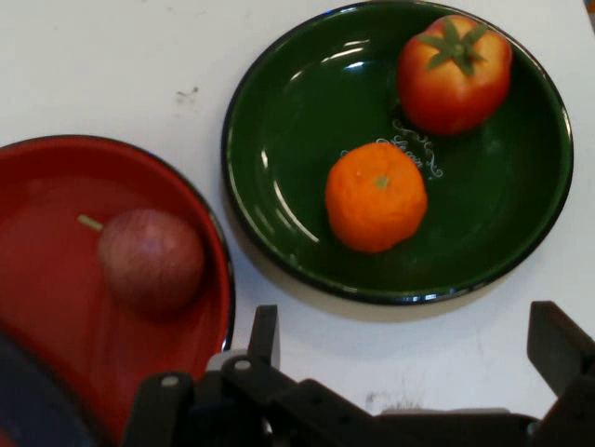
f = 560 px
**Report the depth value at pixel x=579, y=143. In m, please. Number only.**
0.392

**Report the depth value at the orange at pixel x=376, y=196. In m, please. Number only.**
0.333

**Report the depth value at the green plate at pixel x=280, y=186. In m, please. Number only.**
0.393

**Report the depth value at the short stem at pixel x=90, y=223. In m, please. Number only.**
0.387

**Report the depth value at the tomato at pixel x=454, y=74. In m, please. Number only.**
0.349

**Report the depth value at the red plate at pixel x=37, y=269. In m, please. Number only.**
0.385

